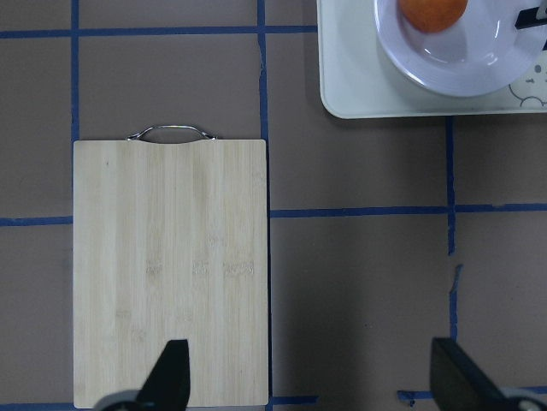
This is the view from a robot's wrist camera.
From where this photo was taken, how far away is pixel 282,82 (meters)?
0.516
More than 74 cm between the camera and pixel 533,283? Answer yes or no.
No.
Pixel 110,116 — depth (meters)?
0.512
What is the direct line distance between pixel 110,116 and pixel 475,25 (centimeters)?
49.0
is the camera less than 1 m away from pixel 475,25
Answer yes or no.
Yes.
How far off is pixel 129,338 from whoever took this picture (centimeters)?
50.1
